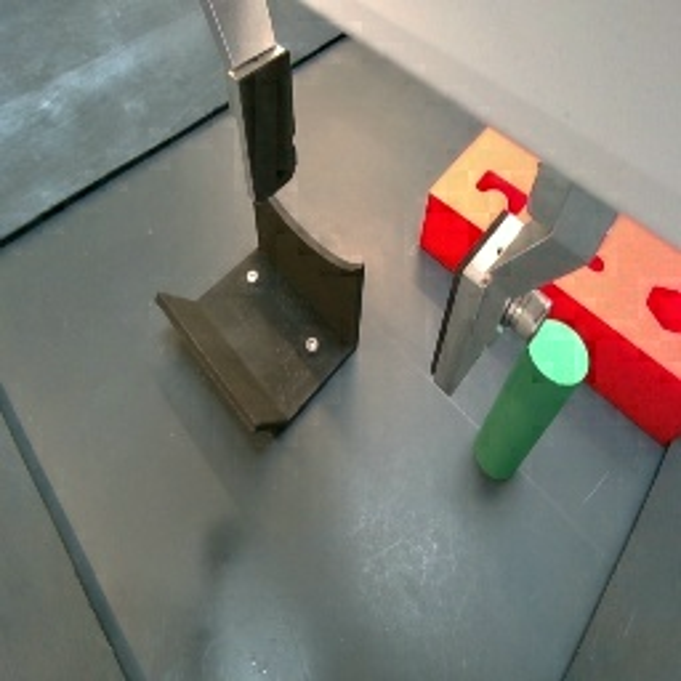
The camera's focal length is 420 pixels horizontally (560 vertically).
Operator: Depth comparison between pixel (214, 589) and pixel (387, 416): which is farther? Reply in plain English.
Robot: Pixel (387, 416), by depth.
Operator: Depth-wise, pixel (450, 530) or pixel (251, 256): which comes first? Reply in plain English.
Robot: Looks like pixel (450, 530).
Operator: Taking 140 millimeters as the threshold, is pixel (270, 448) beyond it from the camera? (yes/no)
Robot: Yes.
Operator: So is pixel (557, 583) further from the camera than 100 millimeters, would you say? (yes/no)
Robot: Yes.
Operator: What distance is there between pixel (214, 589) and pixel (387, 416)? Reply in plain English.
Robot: I get 150 millimeters.
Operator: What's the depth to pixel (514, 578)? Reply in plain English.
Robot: It's about 268 millimeters away.
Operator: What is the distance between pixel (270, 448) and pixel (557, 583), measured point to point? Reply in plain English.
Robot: Looks like 205 millimeters.
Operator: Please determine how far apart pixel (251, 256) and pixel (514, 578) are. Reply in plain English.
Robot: Estimated: 282 millimeters.
